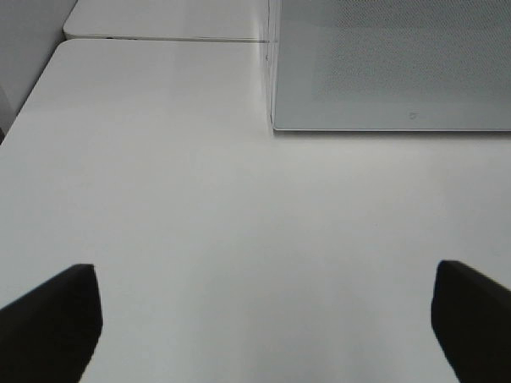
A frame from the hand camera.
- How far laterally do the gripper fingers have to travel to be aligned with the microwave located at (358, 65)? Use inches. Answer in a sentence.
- Measured sideways from the fingers, the position of the microwave located at (358, 65) is 4.0 inches right.
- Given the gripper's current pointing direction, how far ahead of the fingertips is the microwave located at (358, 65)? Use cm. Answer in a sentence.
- The fingertips would come level with the microwave located at (358, 65) after a forward move of 36.4 centimetres.
